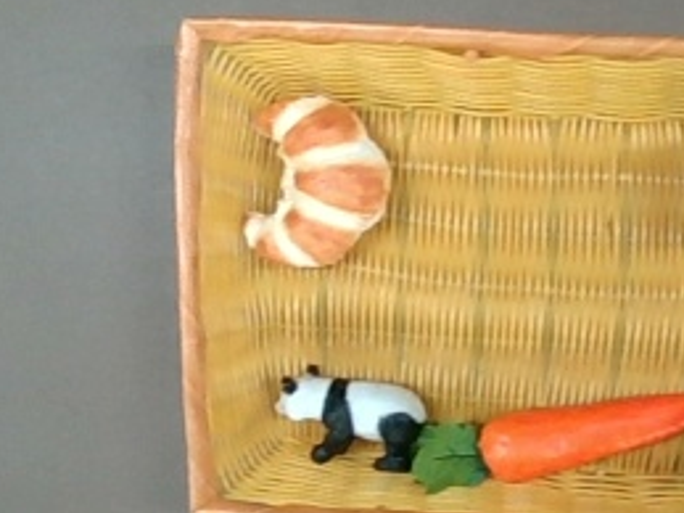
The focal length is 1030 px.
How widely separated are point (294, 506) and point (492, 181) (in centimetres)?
22.7

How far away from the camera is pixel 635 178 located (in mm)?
602

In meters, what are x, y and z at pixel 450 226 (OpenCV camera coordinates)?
(0.067, -0.018, 0.629)

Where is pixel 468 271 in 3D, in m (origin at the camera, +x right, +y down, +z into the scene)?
(0.078, 0.009, 0.626)

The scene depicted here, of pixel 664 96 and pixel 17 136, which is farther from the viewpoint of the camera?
pixel 17 136

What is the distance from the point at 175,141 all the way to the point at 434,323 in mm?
181

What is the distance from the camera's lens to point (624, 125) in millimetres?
602

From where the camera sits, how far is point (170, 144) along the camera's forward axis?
67.1 cm

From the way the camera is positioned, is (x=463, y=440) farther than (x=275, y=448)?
No

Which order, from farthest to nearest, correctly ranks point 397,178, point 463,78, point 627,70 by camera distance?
point 397,178
point 463,78
point 627,70

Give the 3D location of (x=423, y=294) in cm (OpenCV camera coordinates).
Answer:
(5.1, 2.4, 63.3)

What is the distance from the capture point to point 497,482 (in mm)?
608

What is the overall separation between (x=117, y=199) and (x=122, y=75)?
76 mm

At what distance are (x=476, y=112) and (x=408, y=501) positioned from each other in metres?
0.236

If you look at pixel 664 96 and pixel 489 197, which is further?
pixel 489 197

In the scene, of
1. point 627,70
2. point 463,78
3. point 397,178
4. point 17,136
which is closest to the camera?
point 627,70

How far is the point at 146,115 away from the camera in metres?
0.674

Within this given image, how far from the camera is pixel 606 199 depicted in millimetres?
606

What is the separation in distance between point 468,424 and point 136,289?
22.6 centimetres

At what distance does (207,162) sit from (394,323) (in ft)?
0.472

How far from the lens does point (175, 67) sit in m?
0.669

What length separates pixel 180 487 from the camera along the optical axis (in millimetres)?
675

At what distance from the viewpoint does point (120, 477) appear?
68.4 centimetres
